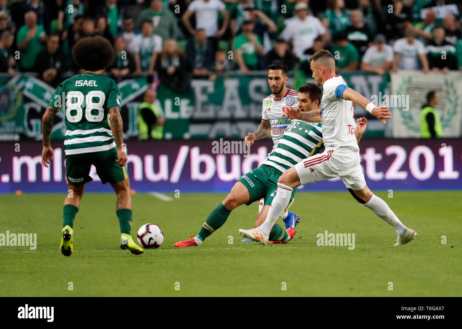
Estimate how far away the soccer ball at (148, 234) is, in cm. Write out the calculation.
Endpoints: (136, 236), (163, 236)
Physical size ≈ 27.9 cm
Size in the image = 163 − 136 = 27 px
Focal length ≈ 700 px
Distance = focal length × physical size ÷ size in the image = 700 × 27.9 ÷ 27 = 723.3 cm
